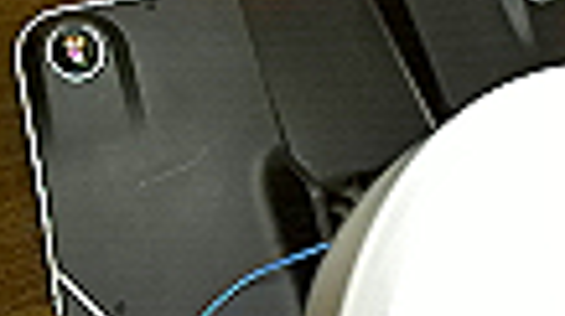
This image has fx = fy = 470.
If you stretched a string from the white bowl at (515,240) straight to pixel (557,158), how long would it be? Use a full sentence.
The segment joining the white bowl at (515,240) and pixel (557,158) has a length of 2.7 cm.
How far apart are pixel (355,137) and pixel (126,121) in real space, point to point? Use a full sentence.
Between pixel (355,137) and pixel (126,121), the distance is 23.8 cm.
Give the depth of the white bowl at (515,240) relative to the camera. Use a full sentence.
Measured from the camera, the white bowl at (515,240) is 15.1 cm away.
Is pixel (189,106) less than 20 cm away from where the picture was taken? Reply YES or NO.
NO
Does pixel (557,12) lie farther from the camera than pixel (194,256)? Reply YES or NO.
YES
Is pixel (277,132) or is pixel (557,158) the farther one from the camera? Use a full sentence.
Looking at pixel (277,132) and pixel (557,158), the one further back is pixel (277,132).
